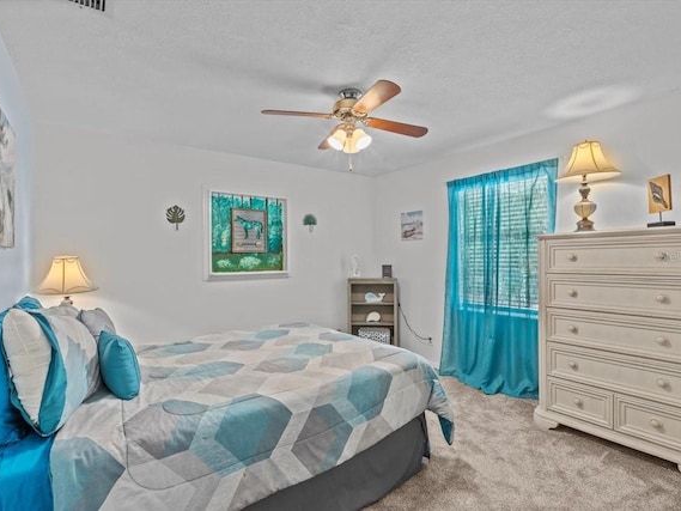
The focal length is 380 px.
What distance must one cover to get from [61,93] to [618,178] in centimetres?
409

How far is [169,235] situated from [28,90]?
155 centimetres

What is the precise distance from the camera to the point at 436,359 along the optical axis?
14.4ft

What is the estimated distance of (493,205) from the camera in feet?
12.3

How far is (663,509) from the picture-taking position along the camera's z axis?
1.96 metres

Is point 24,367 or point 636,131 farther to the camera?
point 636,131

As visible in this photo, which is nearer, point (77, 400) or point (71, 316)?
point (77, 400)

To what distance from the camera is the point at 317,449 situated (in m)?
1.77

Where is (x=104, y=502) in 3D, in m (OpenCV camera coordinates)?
(-0.80, 0.84, 1.27)

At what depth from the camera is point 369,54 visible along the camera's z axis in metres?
2.07

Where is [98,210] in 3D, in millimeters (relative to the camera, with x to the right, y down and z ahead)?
(-2133, -400, 3300)

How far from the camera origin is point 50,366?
136 centimetres

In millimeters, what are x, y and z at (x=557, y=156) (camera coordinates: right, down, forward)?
(1883, -863, 3301)

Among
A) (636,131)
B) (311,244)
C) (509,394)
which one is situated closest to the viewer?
(636,131)

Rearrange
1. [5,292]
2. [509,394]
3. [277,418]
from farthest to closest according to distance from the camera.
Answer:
[509,394] > [5,292] > [277,418]

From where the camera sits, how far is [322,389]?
74.7 inches

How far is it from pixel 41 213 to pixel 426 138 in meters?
3.39

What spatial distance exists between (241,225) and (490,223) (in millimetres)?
2599

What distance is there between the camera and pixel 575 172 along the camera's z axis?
9.32 feet

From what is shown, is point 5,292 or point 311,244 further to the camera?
point 311,244

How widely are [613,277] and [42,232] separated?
4323 millimetres

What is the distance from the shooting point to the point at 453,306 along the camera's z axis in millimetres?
4131

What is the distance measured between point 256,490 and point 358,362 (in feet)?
3.00
